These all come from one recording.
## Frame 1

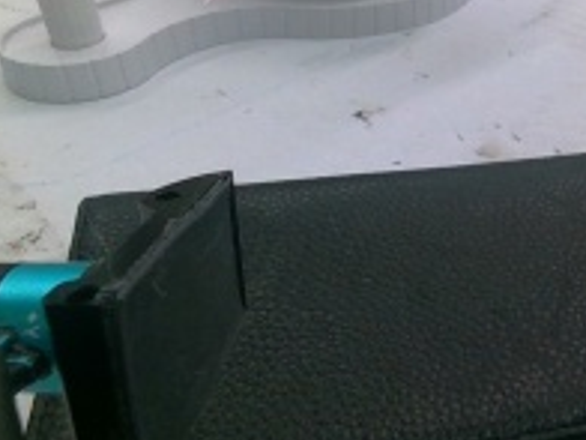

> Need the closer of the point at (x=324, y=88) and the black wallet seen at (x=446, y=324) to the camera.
the black wallet seen at (x=446, y=324)
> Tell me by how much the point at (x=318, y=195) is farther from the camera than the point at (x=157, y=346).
10.3 cm
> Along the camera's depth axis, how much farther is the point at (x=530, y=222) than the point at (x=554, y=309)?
2.3 cm
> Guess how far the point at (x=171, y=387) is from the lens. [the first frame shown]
8.4 cm
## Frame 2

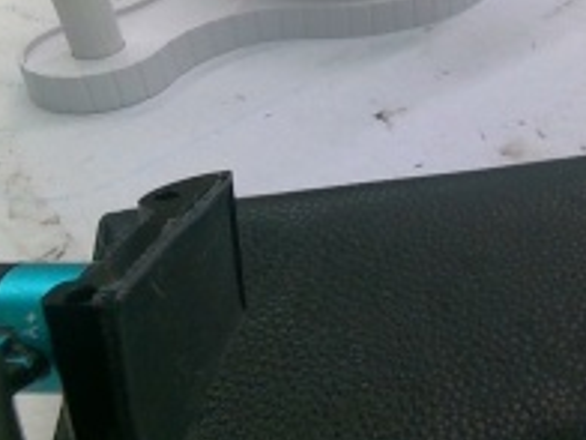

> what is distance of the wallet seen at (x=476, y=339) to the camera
13.9 cm
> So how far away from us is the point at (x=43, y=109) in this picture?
27.1 cm
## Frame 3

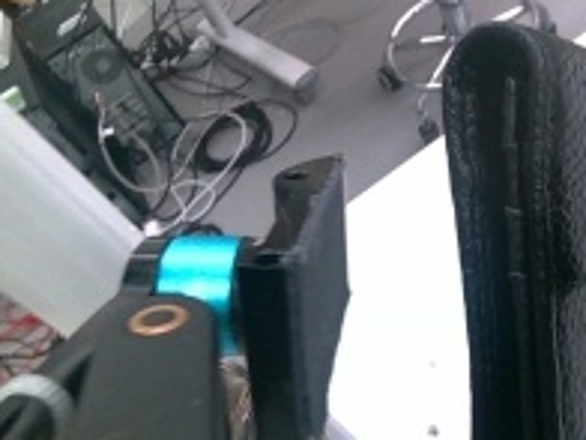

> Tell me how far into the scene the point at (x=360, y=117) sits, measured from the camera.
141.5 cm
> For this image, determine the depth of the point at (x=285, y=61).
156.0 cm
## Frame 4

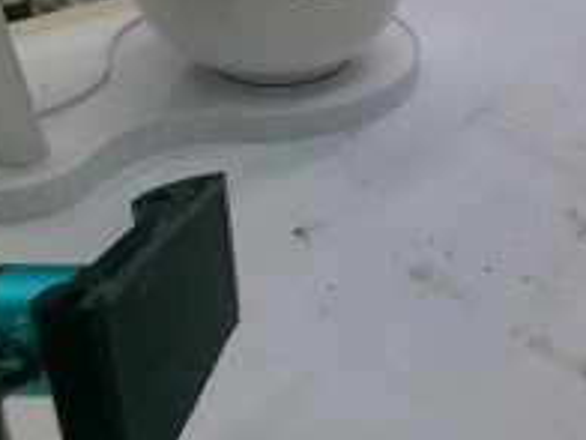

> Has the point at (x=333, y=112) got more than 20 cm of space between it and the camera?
yes
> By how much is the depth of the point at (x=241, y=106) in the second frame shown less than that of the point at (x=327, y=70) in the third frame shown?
132.0 cm
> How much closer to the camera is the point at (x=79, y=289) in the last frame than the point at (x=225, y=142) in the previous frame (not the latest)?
149.1 cm
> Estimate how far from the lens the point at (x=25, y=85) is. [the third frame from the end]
28.8 cm
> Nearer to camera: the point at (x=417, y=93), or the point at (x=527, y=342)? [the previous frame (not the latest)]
the point at (x=527, y=342)
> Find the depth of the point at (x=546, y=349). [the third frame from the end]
13.4 cm
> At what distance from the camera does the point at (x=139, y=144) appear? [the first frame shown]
23.9 cm
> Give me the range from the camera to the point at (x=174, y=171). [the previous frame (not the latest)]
157.5 cm
